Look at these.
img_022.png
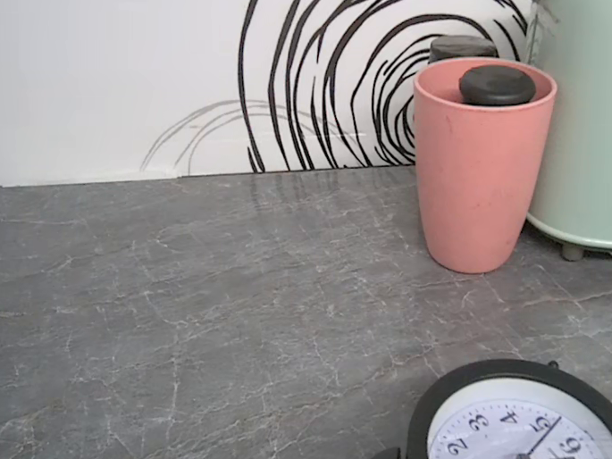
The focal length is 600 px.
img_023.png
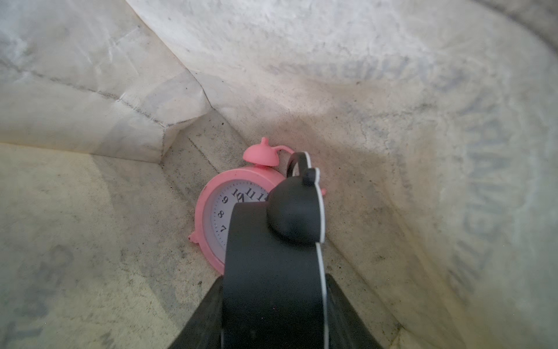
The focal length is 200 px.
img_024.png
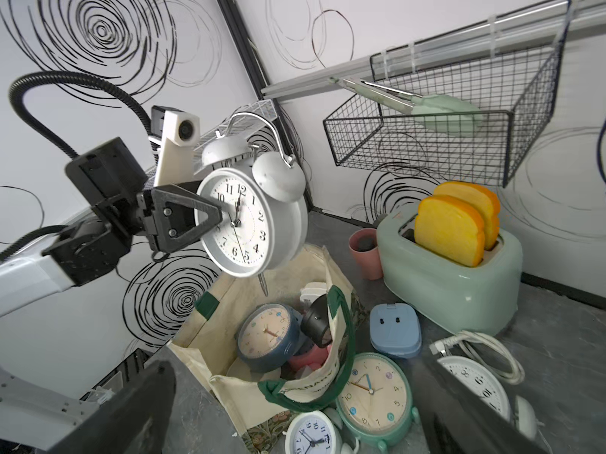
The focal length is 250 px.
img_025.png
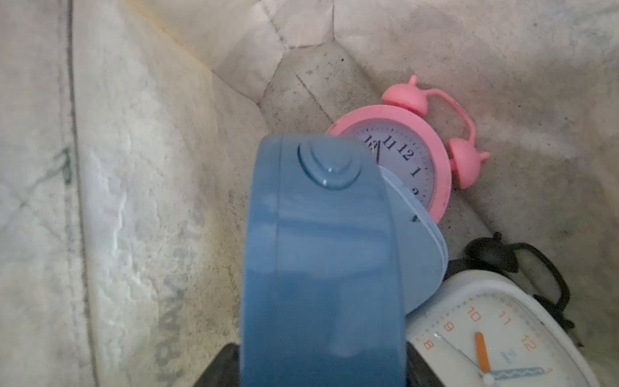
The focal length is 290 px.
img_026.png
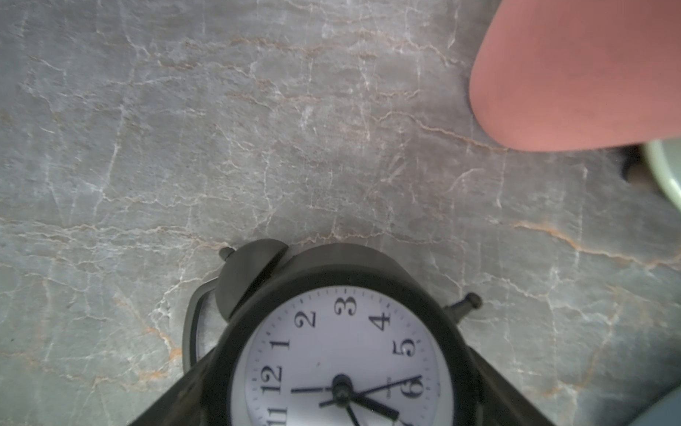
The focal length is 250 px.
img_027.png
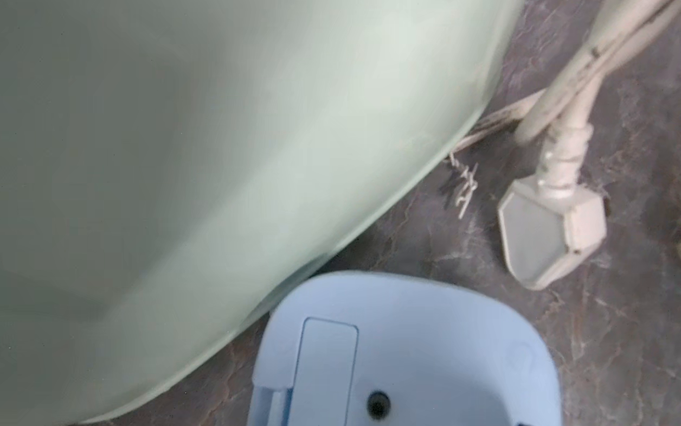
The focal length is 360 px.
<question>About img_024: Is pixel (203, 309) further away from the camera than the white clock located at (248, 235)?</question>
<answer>Yep</answer>
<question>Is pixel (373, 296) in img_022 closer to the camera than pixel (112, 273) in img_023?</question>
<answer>Nope</answer>
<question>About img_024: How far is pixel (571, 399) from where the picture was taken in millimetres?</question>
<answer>About 373 millimetres</answer>
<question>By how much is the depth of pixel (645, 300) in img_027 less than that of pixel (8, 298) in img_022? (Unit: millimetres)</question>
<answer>241 millimetres</answer>
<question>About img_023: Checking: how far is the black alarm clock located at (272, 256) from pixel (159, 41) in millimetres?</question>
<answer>About 146 millimetres</answer>
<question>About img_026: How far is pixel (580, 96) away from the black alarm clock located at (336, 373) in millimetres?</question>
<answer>About 98 millimetres</answer>
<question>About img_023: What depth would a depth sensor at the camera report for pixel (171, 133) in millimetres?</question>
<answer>About 224 millimetres</answer>
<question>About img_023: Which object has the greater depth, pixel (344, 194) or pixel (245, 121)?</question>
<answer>Pixel (245, 121)</answer>
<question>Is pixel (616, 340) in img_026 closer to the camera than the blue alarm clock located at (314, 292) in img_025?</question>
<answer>Nope</answer>
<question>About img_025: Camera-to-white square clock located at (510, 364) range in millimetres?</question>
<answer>About 162 millimetres</answer>
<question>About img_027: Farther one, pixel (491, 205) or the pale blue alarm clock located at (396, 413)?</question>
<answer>Pixel (491, 205)</answer>
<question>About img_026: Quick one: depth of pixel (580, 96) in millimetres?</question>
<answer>About 65 millimetres</answer>
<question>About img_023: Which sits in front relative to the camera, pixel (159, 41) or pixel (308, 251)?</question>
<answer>Pixel (308, 251)</answer>
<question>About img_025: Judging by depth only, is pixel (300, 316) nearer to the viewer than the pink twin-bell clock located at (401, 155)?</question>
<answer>Yep</answer>
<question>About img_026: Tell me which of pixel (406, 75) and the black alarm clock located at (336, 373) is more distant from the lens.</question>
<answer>Pixel (406, 75)</answer>
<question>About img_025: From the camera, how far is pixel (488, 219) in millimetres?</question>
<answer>About 231 millimetres</answer>
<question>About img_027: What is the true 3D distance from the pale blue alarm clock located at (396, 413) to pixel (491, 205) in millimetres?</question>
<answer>About 86 millimetres</answer>
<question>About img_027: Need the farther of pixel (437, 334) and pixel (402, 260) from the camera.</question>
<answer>Pixel (402, 260)</answer>
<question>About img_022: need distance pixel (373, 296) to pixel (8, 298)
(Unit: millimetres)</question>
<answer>About 212 millimetres</answer>
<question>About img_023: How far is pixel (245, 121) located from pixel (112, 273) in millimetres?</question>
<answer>About 165 millimetres</answer>
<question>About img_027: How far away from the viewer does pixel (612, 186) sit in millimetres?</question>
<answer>About 144 millimetres</answer>
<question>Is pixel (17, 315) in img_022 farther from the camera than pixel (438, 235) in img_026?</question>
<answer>Yep</answer>
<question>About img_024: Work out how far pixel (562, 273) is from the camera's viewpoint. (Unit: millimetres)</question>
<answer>About 494 millimetres</answer>
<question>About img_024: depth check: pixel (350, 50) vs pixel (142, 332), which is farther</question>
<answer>Pixel (142, 332)</answer>
